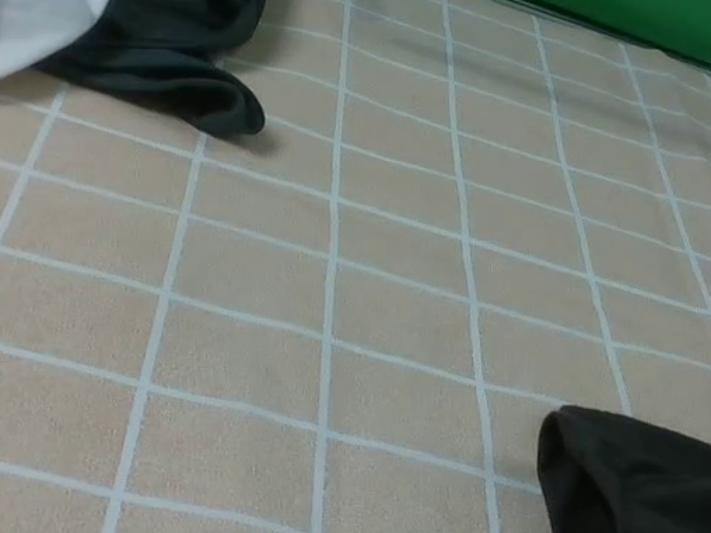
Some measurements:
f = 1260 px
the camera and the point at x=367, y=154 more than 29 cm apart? Yes
